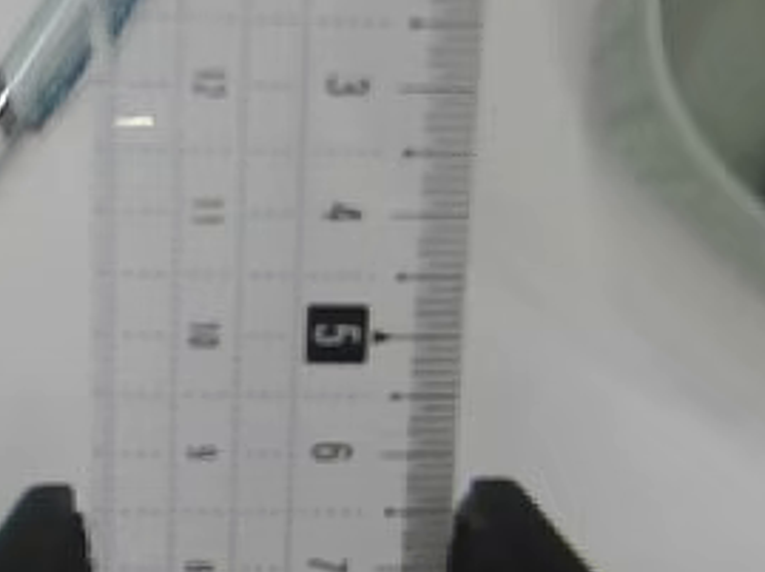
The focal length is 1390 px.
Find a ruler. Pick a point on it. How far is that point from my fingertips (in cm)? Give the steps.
Where the fingertips would meet: pixel (262, 523), depth ≈ 12.1 cm
Ruler: pixel (277, 257), depth ≈ 11.7 cm
Ahead = object depth − fingertip depth = 11.7 − 12.1 = -0.4 cm
Right of the fingertips ≈ 0.1 cm
Down from the fingertips ≈ -2.3 cm
Straight-line distance = √(ahead² + right² + down²) = √((-0.4)² + 0.1² + (-2.3)²) = 2.3 cm
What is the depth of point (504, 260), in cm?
29.6
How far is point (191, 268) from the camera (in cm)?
11.7
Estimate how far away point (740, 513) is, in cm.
29.5
